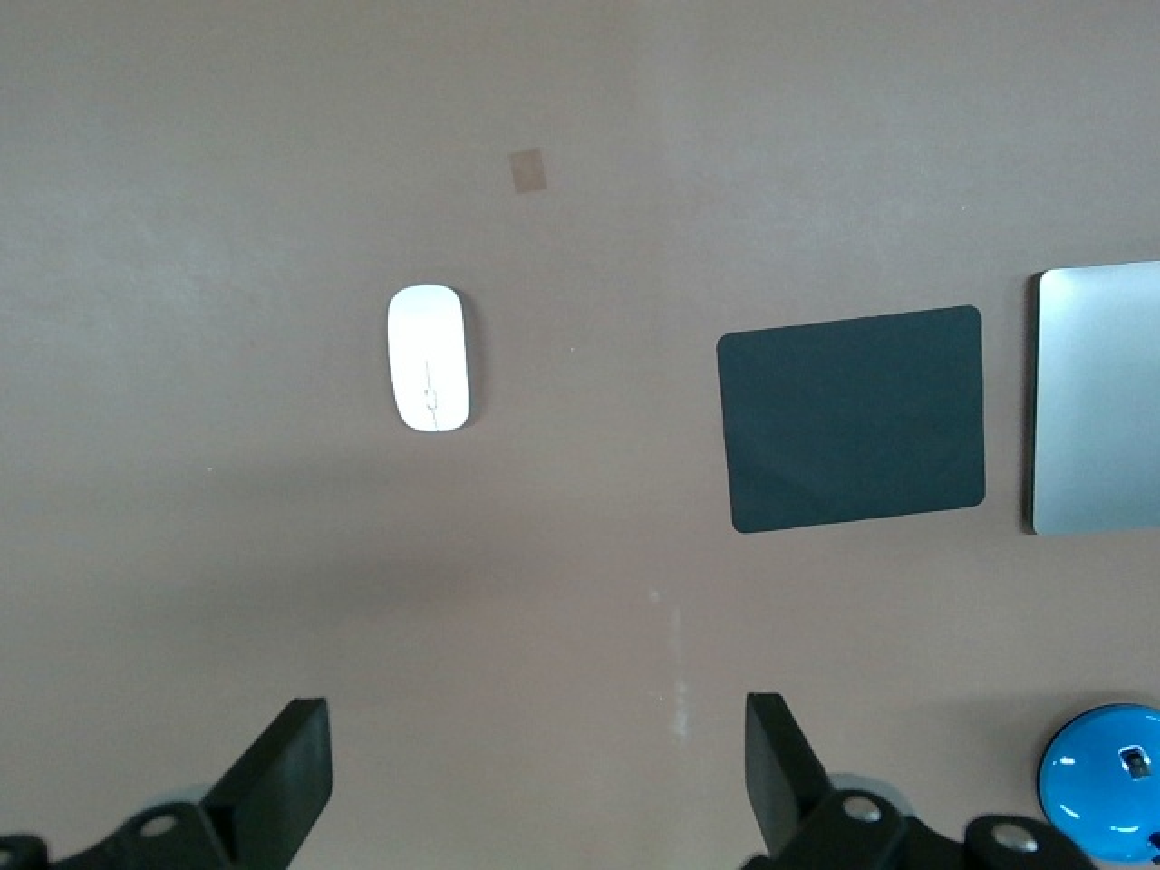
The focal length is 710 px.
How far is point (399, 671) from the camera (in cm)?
60.1
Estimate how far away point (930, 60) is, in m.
0.505
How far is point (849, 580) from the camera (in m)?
0.585
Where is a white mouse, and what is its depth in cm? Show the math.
Location: (425, 312)
Edge pixels: (421, 285), (433, 431)
Apparent span = sqrt((433 - 421)**2 + (431 - 285)**2) = 146 px
Real span ~ 11.3 cm
Distance from the camera = focal length * real span / apparent span = 710 * 11.3 / 146 = 55.0 cm
